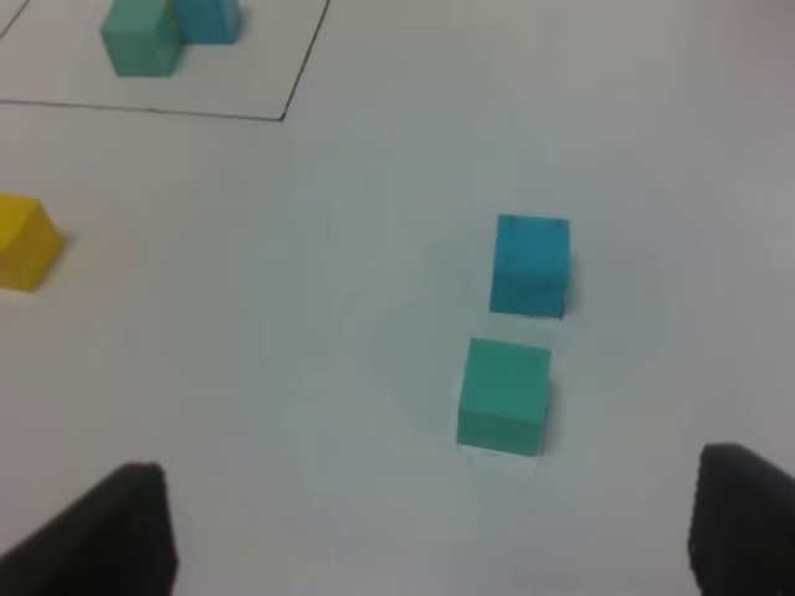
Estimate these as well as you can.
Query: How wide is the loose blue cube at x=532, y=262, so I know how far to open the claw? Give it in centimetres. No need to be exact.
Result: 4 centimetres
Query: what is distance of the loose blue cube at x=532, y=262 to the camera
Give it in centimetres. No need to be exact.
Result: 40 centimetres
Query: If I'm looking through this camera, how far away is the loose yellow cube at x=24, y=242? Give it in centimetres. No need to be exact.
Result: 44 centimetres
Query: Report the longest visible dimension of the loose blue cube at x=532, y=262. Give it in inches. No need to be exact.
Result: 2 inches
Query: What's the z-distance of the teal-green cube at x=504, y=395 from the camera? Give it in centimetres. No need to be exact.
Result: 36 centimetres
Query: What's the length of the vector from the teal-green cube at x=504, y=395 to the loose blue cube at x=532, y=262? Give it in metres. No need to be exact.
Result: 0.08 metres
